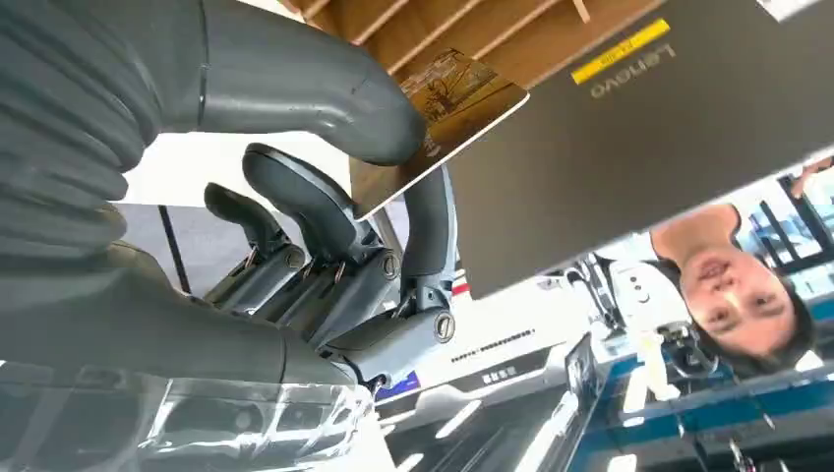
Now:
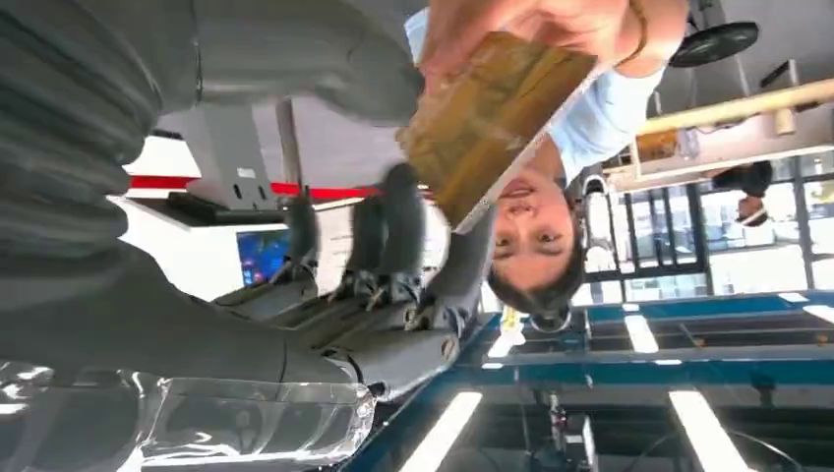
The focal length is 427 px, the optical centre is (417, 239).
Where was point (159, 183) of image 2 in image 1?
hidden
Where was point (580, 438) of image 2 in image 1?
out of view
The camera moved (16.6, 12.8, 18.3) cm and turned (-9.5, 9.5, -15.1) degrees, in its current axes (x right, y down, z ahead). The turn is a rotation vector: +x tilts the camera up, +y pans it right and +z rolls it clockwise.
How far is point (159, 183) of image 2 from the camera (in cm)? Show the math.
In image 1: hidden, so can't triangulate
Estimated depth ≈ 140.6 cm
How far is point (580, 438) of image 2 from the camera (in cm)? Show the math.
In image 1: out of view, so can't triangulate
Estimated depth ≈ 181.2 cm
